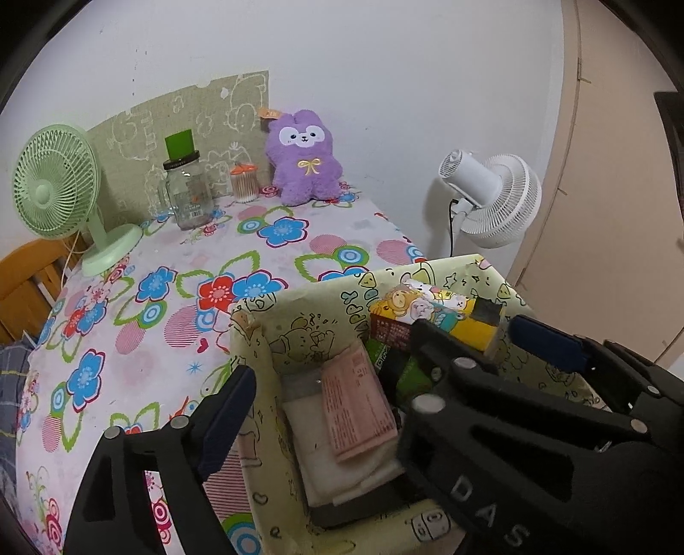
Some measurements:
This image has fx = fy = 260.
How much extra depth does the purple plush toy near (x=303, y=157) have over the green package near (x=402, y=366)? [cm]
28.2 cm
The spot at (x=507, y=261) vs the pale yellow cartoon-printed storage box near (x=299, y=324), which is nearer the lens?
The pale yellow cartoon-printed storage box near (x=299, y=324)
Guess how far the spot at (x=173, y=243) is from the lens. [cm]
39.7 cm
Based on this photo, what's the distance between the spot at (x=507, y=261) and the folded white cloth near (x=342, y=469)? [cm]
130.2 cm
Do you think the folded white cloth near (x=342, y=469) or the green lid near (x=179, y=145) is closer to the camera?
The folded white cloth
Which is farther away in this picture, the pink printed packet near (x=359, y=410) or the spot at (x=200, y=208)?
The spot at (x=200, y=208)
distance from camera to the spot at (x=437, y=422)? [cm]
5.1 cm
